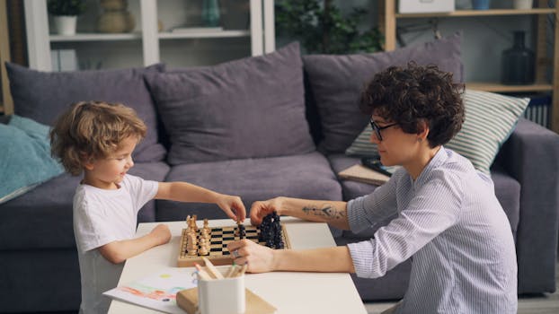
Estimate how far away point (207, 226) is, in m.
1.693
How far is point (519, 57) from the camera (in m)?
3.818
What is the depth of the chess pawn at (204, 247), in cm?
156.5
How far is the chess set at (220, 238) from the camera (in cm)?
163.7
